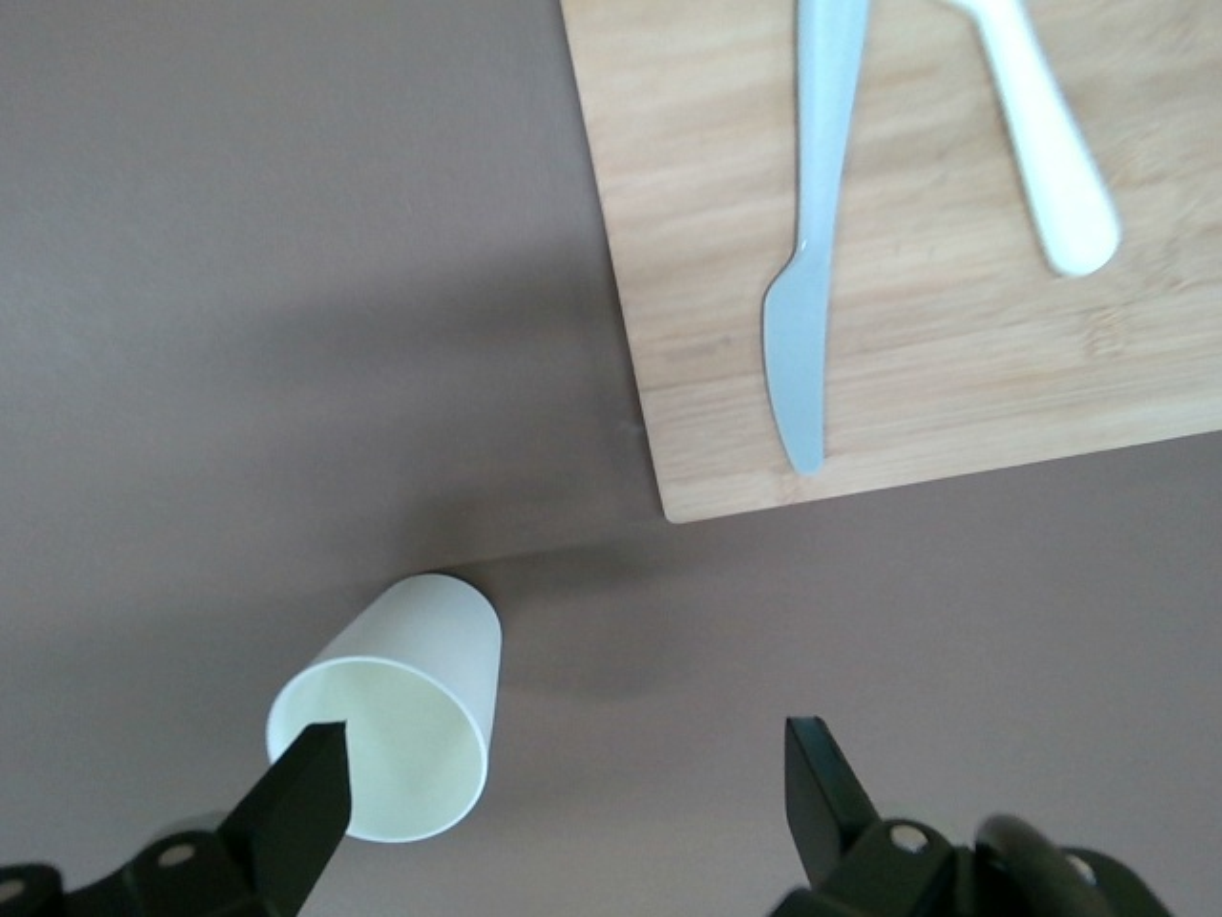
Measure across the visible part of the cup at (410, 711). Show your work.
Physical size: about 7.4 cm
Endpoints: (336, 636), (484, 785)
Size in pixels = sqrt((484 - 336)^2 + (785 - 636)^2) = 210 px
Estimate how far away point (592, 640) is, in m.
0.33
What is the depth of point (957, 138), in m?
0.25
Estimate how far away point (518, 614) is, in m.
0.32
